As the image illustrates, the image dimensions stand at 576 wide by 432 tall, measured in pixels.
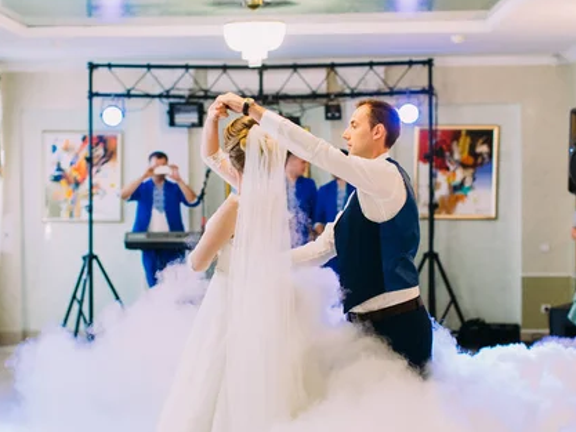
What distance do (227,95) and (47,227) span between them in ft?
22.1

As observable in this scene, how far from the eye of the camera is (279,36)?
6.62 metres

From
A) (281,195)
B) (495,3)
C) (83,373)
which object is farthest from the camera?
(495,3)

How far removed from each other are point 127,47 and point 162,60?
2.90 feet

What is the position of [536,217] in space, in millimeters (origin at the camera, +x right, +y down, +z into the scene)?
(2219, 12, 9561)

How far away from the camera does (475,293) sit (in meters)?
9.72

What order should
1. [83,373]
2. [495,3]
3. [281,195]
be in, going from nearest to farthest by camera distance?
1. [281,195]
2. [83,373]
3. [495,3]

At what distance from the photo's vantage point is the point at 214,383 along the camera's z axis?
150 inches

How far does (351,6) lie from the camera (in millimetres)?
7846

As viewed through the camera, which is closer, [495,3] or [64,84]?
[495,3]

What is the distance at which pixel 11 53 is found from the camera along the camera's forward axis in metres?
8.98

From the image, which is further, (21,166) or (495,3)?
(21,166)

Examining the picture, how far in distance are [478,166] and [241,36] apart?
3.70 metres

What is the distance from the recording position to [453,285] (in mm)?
9729

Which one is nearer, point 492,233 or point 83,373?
point 83,373

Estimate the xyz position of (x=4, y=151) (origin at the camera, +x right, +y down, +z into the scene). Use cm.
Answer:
(-257, -59, 981)

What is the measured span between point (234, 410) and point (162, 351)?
2.70 ft

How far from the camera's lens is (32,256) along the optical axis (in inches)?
388

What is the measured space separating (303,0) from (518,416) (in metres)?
4.46

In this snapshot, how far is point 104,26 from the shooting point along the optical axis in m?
8.15

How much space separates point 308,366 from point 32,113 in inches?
264

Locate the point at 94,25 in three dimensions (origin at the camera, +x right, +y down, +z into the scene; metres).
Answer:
(-1.47, -1.45, 8.20)

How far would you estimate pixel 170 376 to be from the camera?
4.34 m
